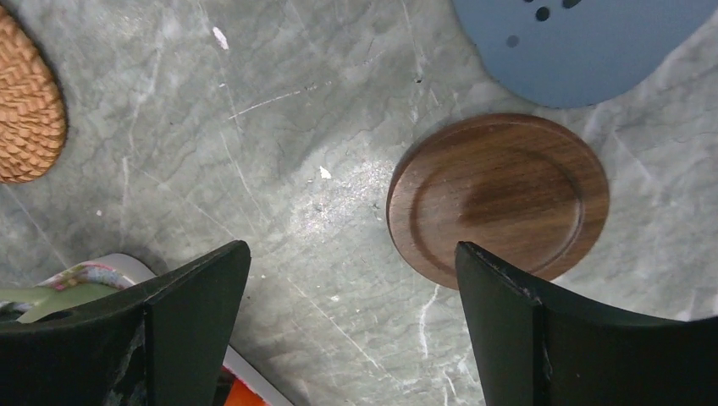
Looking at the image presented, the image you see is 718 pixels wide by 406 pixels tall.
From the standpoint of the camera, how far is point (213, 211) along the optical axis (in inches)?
7.36

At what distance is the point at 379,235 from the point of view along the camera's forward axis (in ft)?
0.587

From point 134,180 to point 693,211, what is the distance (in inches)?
9.95

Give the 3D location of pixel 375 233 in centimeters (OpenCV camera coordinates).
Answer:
(0.5, 1.6, 17.8)

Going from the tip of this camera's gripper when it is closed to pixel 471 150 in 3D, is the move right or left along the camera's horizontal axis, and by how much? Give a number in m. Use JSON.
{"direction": "right", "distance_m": 0.046}

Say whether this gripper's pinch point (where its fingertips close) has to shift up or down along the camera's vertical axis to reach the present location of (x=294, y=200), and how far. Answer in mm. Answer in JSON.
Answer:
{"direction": "up", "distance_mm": 19}

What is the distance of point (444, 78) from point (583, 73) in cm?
4.7

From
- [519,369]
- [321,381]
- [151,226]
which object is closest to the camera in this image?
[519,369]

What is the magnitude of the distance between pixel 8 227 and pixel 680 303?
0.369 meters

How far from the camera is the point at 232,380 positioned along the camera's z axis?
0.243 metres

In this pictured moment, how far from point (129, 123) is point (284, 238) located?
0.088 metres

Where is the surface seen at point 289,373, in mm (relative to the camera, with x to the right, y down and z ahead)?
(-54, 121, 258)

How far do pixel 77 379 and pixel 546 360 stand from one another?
0.085 metres

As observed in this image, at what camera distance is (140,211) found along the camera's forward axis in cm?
19.4

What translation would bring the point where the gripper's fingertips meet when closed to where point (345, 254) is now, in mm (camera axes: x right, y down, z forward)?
(-4, 9, 40)

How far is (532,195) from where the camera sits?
0.149 m

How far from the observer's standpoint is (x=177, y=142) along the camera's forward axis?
0.550ft

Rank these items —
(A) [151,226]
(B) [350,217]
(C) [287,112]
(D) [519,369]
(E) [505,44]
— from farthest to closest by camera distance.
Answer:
(A) [151,226] → (B) [350,217] → (C) [287,112] → (E) [505,44] → (D) [519,369]

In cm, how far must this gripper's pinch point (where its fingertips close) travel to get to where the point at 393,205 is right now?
2.7

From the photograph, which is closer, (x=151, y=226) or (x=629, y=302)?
(x=629, y=302)

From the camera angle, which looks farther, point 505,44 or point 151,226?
point 151,226

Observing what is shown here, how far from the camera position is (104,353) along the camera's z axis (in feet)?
0.220

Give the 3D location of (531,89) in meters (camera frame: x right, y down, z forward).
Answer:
(0.059, -0.040, 0.131)

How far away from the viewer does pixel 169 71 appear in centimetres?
14.9

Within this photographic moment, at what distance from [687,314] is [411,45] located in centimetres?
18.4

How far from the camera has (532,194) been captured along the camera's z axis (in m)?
0.149

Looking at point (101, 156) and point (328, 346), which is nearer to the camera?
point (101, 156)
